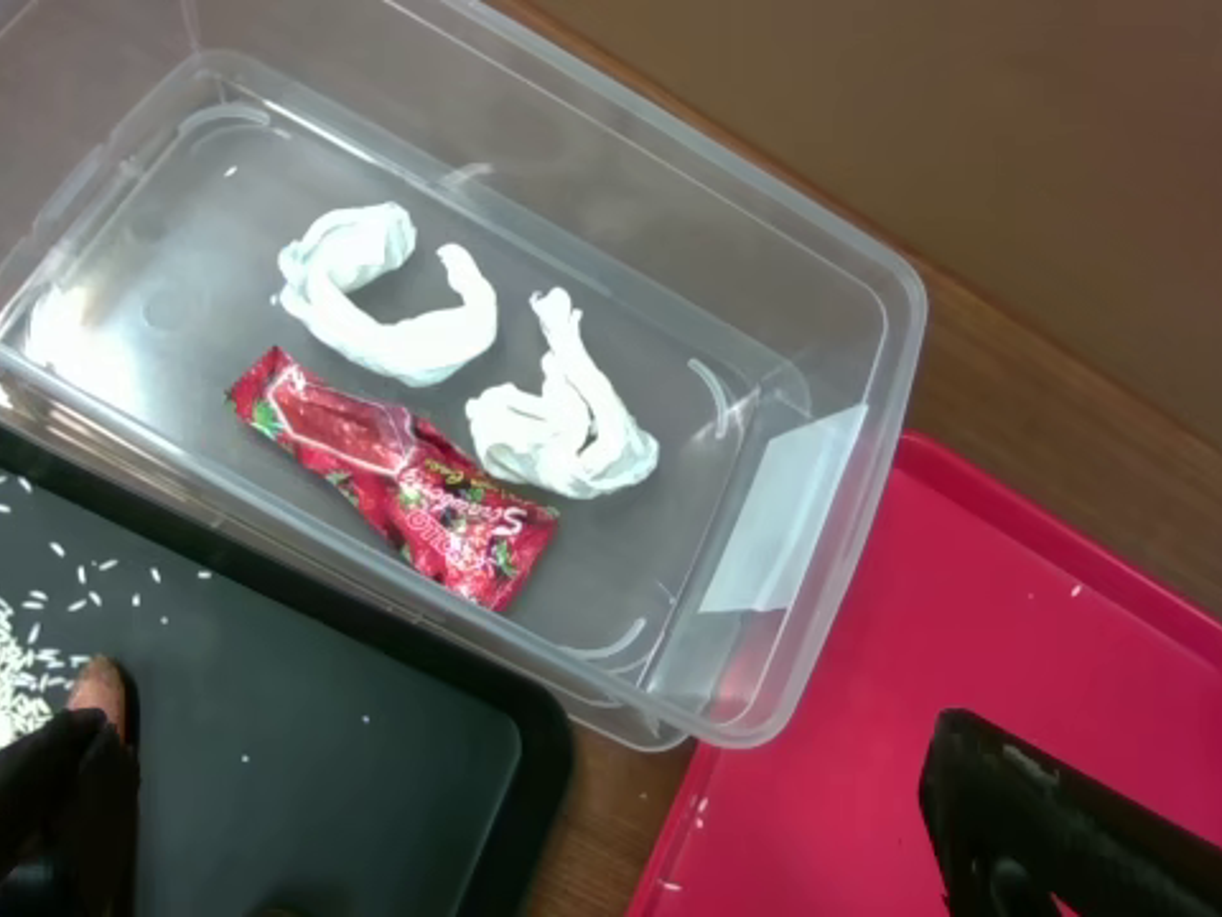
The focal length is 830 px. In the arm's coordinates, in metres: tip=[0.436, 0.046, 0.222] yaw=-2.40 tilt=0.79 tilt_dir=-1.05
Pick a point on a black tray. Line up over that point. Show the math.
Black tray: at (355, 752)
Going straight down, the gripper lands at: (385, 733)
Error right in the picture: about -0.010 m
Error up in the picture: about -0.007 m
Picture right, in the arm's axes = (cos(yaw), sin(yaw)) = (cos(-2.40), sin(-2.40)) = (-0.737, -0.675)
Picture up, in the arm's axes = (-sin(yaw), cos(yaw)) = (0.675, -0.737)
Move = error right * picture right + error up * picture up = -0.010 * (-0.737, -0.675) + (-0.007) * (0.675, -0.737) = (0.003, 0.012) m
New position = tip + move = (0.436, 0.046) + (0.003, 0.012) = (0.439, 0.058) m
Distance to move = sqrt(0.003^2 + 0.012^2) = 0.012 m
Lined up to begin with (within 0.02 m)? 0.012 < 0.02, so yes
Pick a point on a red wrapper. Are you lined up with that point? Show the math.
Red wrapper: at (462, 526)
Going straight down, the gripper lands at: (385, 733)
Error right in the picture: about 0.024 m
Error up in the picture: about 0.077 m
Picture right, in the arm's axes = (cos(yaw), sin(yaw)) = (cos(-2.40), sin(-2.40)) = (-0.737, -0.675)
Picture up, in the arm's axes = (-sin(yaw), cos(yaw)) = (0.675, -0.737)
Move = error right * picture right + error up * picture up = 0.024 * (-0.737, -0.675) + 0.077 * (0.675, -0.737) = (0.034, -0.073) m
New position = tip + move = (0.436, 0.046) + (0.034, -0.073) = (0.470, -0.027) m
Distance to move = sqrt(0.034^2 + (-0.073)^2) = 0.081 m
Lined up (within 0.02 m)? 0.081 >= 0.02, so no
